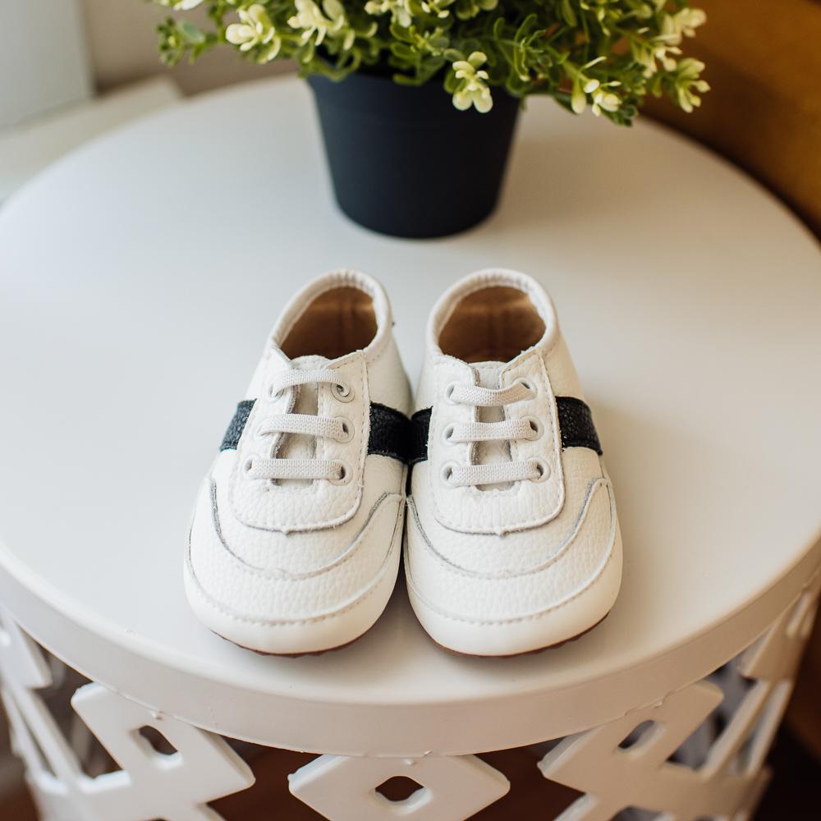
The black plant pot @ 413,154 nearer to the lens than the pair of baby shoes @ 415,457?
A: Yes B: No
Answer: B
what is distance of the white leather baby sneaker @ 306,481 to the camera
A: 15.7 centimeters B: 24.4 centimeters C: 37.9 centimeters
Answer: C
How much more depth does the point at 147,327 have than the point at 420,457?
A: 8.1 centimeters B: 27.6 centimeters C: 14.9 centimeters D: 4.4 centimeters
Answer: A
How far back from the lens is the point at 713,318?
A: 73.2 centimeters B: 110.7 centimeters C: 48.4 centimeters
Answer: C
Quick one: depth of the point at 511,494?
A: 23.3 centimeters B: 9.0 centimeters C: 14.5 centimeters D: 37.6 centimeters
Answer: D
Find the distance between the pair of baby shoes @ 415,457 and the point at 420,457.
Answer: 0.4 centimeters
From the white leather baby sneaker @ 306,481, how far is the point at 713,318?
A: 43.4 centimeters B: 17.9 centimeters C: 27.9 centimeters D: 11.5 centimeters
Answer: B
